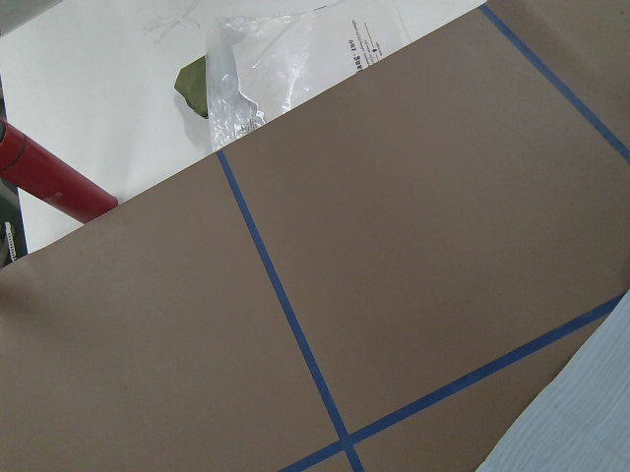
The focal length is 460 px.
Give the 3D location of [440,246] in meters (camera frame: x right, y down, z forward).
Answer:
(0.137, 0.008, 0.502)

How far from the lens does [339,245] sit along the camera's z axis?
53.2cm

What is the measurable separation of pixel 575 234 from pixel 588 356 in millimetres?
124

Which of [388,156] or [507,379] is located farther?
[388,156]

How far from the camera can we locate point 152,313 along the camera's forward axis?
559 mm

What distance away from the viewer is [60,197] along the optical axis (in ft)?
2.083

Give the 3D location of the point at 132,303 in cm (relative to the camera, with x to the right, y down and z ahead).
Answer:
(-22.8, 8.1, 57.1)

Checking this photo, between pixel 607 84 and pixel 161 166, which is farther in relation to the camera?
pixel 161 166

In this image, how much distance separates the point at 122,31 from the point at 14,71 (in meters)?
0.261

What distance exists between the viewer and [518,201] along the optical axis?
49.8 centimetres

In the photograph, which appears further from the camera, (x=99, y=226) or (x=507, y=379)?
(x=99, y=226)

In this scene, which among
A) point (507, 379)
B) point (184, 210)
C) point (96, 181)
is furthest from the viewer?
point (96, 181)

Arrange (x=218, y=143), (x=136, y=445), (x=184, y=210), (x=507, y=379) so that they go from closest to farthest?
1. (x=507, y=379)
2. (x=136, y=445)
3. (x=184, y=210)
4. (x=218, y=143)

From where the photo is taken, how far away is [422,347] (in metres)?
0.468

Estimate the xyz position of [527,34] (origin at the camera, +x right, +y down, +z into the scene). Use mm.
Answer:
(265, -256, 572)

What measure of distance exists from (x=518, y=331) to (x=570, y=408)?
7.9cm

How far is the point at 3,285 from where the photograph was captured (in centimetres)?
63.2

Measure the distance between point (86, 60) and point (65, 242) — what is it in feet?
1.581

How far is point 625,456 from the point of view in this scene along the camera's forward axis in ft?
1.278

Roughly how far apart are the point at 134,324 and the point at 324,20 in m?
0.597

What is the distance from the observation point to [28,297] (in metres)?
0.614

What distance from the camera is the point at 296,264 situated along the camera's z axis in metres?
0.536

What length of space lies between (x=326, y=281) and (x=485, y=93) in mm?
300
